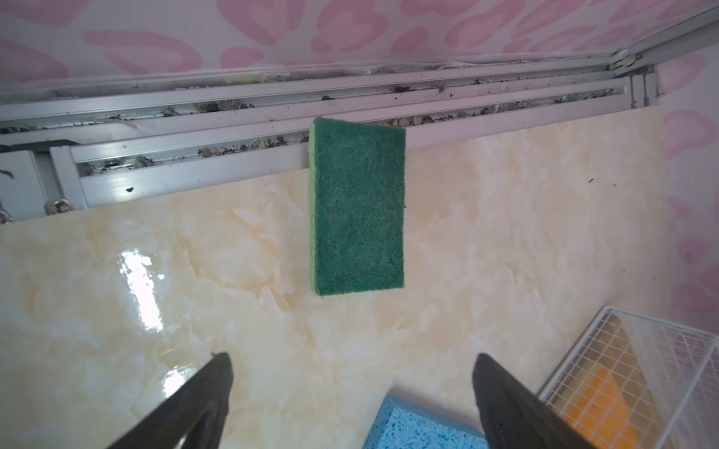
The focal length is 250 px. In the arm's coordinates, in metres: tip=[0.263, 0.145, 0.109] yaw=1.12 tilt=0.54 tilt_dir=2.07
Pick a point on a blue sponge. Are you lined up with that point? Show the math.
Blue sponge: pixel (405, 427)
Going straight down, the gripper lands at: (303, 291)
Error right in the image ≈ 0.080 m
Error up in the image ≈ -0.109 m
Image right, in the arm's axes = (cos(yaw), sin(yaw)) = (cos(1.12), sin(1.12)) = (0.436, 0.900)
Image up, in the arm's axes = (-sin(yaw), cos(yaw)) = (-0.900, 0.436)
Move = error right × image right + error up × image up = 0.080 × (0.436, 0.900) + (-0.109) × (-0.900, 0.436) = (0.133, 0.024) m
New position = tip + move = (0.263, 0.145) + (0.133, 0.024) = (0.396, 0.169) m
Length of the move = √(0.133² + 0.024²) = 0.135 m
Lined up (within 0.02 m)? 0.135 ≥ 0.02, so no
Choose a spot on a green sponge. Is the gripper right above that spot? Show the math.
Green sponge: pixel (355, 152)
Going straight down, the gripper lands at: (303, 291)
Error right in the image ≈ 0.035 m
Error up in the image ≈ 0.096 m
Image right, in the arm's axes = (cos(yaw), sin(yaw)) = (cos(1.12), sin(1.12)) = (0.436, 0.900)
Image up, in the arm's axes = (-sin(yaw), cos(yaw)) = (-0.900, 0.436)
Move = error right × image right + error up × image up = 0.035 × (0.436, 0.900) + 0.096 × (-0.900, 0.436) = (-0.071, 0.073) m
New position = tip + move = (0.263, 0.145) + (-0.071, 0.073) = (0.192, 0.218) m
Length of the move = √((-0.071)² + 0.073²) = 0.102 m
Lined up (within 0.02 m)? 0.102 ≥ 0.02, so no
